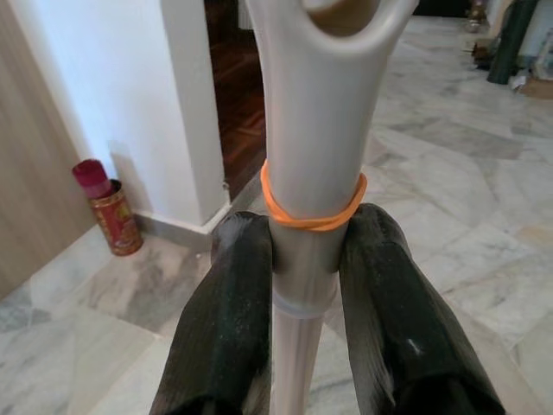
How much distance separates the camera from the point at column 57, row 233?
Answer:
1126 millimetres.
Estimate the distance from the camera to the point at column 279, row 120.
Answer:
66 millimetres.
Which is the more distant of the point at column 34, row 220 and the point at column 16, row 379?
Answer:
The point at column 34, row 220.
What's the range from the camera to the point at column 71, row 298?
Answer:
1010 millimetres.
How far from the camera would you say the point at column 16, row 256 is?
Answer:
1028 millimetres.
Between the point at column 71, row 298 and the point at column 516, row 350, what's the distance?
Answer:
1192 millimetres.
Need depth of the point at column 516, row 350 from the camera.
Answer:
864 millimetres.
